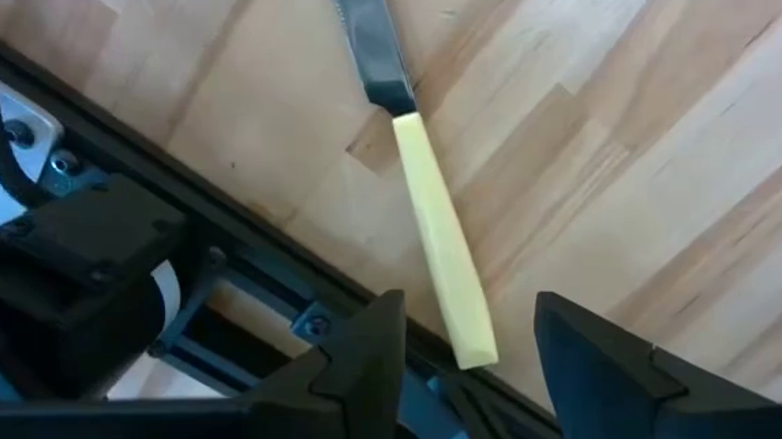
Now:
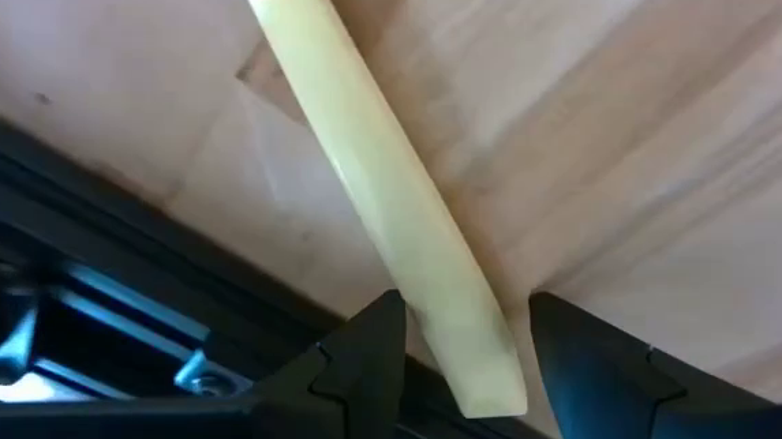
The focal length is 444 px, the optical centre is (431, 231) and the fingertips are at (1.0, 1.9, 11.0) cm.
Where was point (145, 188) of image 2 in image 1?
[274, 215]
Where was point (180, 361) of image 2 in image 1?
[296, 315]
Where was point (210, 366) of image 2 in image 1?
[321, 310]
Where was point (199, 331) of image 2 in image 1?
[307, 292]
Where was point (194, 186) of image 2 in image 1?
[305, 212]
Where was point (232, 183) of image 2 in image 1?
[328, 207]
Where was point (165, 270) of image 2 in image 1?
[284, 256]
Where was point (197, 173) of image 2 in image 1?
[309, 205]
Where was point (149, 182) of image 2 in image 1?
[278, 211]
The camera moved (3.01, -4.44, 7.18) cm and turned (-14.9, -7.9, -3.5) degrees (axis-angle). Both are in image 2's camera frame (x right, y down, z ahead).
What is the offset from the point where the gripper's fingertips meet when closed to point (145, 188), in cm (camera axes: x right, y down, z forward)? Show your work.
In image 1: (274, 215)
Lens distortion: small
Without the rotation = (274, 215) rotated by (14.9, 7.9, 3.5) degrees = (340, 90)
Disparity in x = 340 - 145 = 195 px
Pixels from centre = 340 - 431 = -91 px
Depth = (focal length * move right - pixels from centre * move ahead) / disparity = (444 * 3.01 - (-91) * 7.18) / 195 = (1336.44 - (-653.38)) / 195 = 1989.82 / 195 = 10.2 cm
Right of the camera = (x - centre x) * depth / focal length = (145 - 431) * 10.2 / 444 = -6.6 cm
Down from the camera = (y - centre y) * depth / focal length = (188 - 231) * 10.2 / 444 = -1.0 cm
Offset = (right, down, depth) - fingertips = (-6.6, -1.0, 10.2) - (1.0, 1.9, 11.0) = (-7.6, -2.9, -0.8) cm
If I closed now, would that point be between the fingertips? no
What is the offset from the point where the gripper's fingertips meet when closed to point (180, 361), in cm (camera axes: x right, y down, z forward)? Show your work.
In image 1: (296, 315)
Lens distortion: small
Without the rotation = (296, 315) rotated by (14.9, 7.9, 3.5) degrees = (361, 191)
Disparity in x = 361 - 180 = 181 px
Pixels from centre = 361 - 431 = -70 px
Depth = (focal length * move right - pixels from centre * move ahead) / disparity = (444 * 3.01 - (-70) * 7.18) / 181 = (1336.44 - (-502.6)) / 181 = 1839.04 / 181 = 10.2 cm
Right of the camera = (x - centre x) * depth / focal length = (180 - 431) * 10.2 / 444 = -5.8 cm
Down from the camera = (y - centre y) * depth / focal length = (361 - 231) * 10.2 / 444 = 3.0 cm
Offset = (right, down, depth) - fingertips = (-5.8, 3.0, 10.2) - (1.0, 1.9, 11.0) = (-6.8, 1.1, -0.8) cm
If I closed now, would that point be between the fingertips? no
